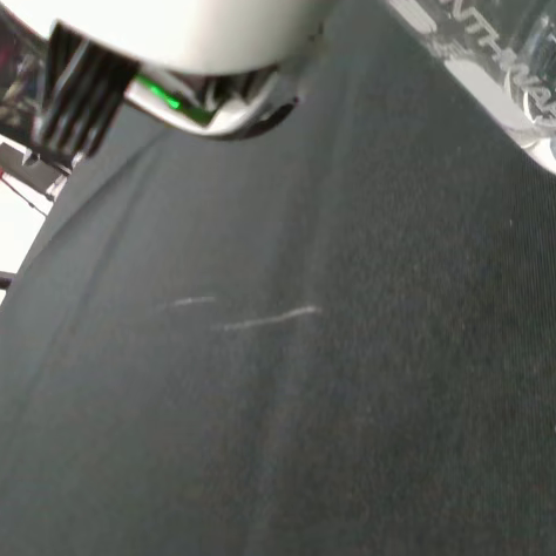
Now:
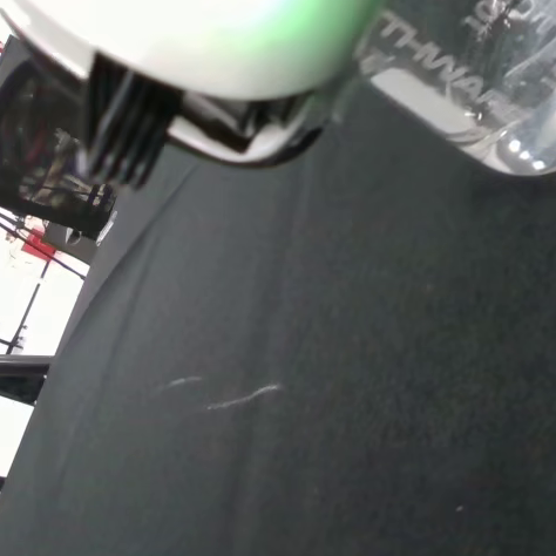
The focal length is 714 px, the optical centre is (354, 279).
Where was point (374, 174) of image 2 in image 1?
[438, 110]
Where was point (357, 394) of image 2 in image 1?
[418, 319]
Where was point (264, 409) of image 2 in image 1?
[299, 330]
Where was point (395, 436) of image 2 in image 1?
[468, 359]
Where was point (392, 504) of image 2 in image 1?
[464, 422]
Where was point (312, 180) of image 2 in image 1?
[357, 113]
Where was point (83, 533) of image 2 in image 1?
[63, 443]
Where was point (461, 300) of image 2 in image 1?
[551, 234]
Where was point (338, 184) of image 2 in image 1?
[391, 118]
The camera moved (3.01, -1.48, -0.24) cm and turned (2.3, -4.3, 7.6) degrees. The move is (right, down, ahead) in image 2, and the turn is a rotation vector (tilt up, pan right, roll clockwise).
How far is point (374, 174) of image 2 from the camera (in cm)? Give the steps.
Same point in image 1: (438, 110)
Lens distortion: small
Without the rotation = (438, 110) rotated by (-2.3, 4.3, -7.6) degrees = (470, 125)
Disparity in x = 470 - 374 = 96 px
Pixels from centre = 470 - 354 = 116 px
Depth = (focal length × move right - pixels from centre × move ahead) / disparity = (714 × 3.01 - 116 × (-0.24)) / 96 = (2149.14 - (-27.84)) / 96 = 2176.98 / 96 = 22.7 cm
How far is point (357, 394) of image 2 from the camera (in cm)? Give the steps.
Same point in image 1: (418, 319)
Lens distortion: small
Without the rotation = (418, 319) rotated by (-2.3, 4.3, -7.6) degrees = (479, 336)
Disparity in x = 479 - 357 = 122 px
Pixels from centre = 479 - 354 = 125 px
Depth = (focal length × move right - pixels from centre × move ahead) / disparity = (714 × 3.01 - 125 × (-0.24)) / 122 = (2149.14 - (-30)) / 122 = 2179.14 / 122 = 17.9 cm
